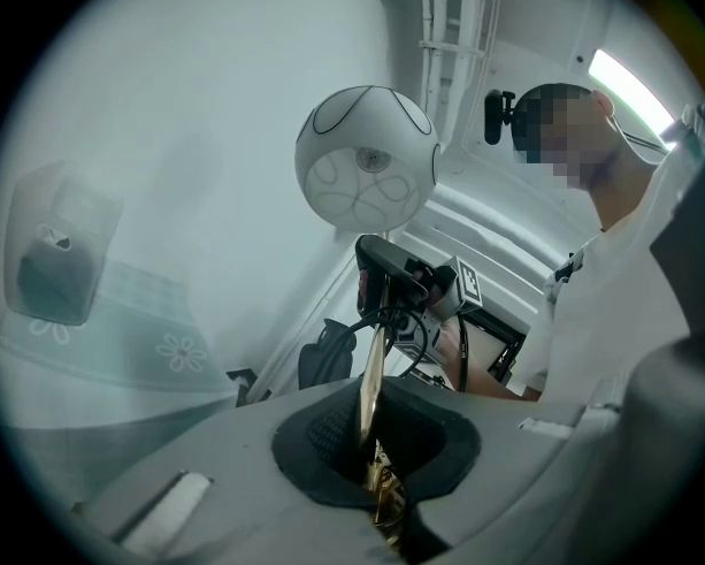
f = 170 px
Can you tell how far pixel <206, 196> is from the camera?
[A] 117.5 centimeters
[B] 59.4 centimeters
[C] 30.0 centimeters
[B] 59.4 centimeters
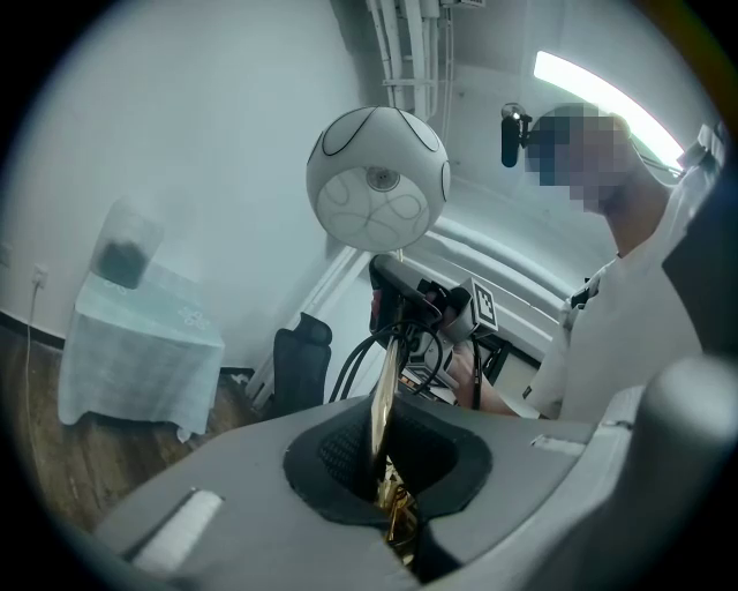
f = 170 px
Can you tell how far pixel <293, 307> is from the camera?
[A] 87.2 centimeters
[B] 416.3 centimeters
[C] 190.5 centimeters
[C] 190.5 centimeters
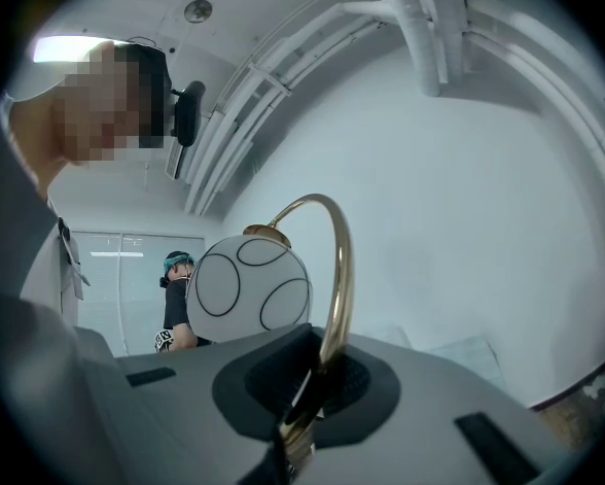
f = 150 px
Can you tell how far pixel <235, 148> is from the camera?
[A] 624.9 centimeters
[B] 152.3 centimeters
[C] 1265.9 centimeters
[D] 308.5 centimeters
[B] 152.3 centimeters
